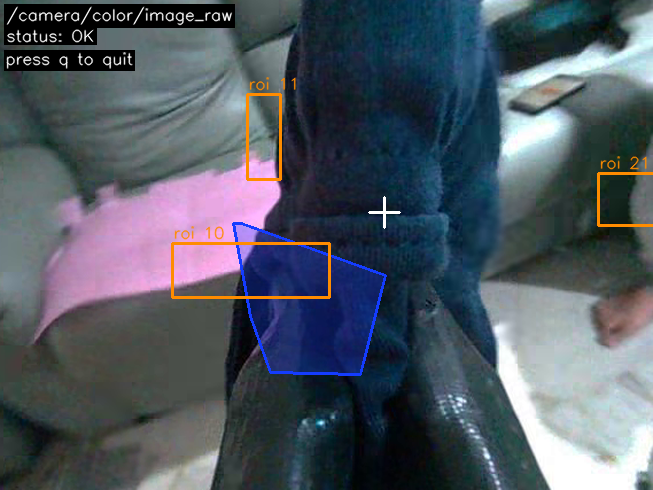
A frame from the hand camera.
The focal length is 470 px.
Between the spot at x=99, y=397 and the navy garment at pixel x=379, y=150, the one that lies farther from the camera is the spot at x=99, y=397.
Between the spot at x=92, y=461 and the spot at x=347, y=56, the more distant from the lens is the spot at x=92, y=461.
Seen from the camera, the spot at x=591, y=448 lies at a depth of 83 centimeters.
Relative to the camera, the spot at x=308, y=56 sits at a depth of 6 centimeters.
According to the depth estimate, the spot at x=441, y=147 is 7 centimeters from the camera.
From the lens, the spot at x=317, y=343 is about 6 centimeters away.
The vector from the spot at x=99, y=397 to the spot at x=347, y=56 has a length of 97 centimeters.
